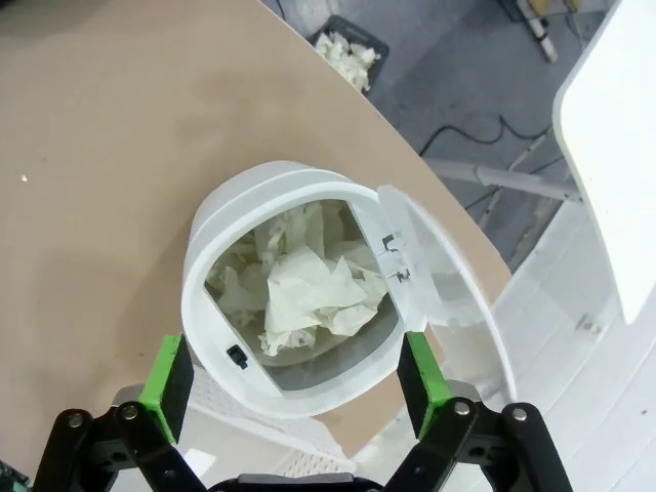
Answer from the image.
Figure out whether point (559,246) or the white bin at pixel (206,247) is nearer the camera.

The closer one is the white bin at pixel (206,247).

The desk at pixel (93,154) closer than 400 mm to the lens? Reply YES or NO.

YES

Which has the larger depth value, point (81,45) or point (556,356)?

The more distant is point (556,356).

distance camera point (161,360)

Looks like 115 mm.

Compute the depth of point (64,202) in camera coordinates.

245 mm.

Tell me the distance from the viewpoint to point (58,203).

Its depth is about 244 mm.

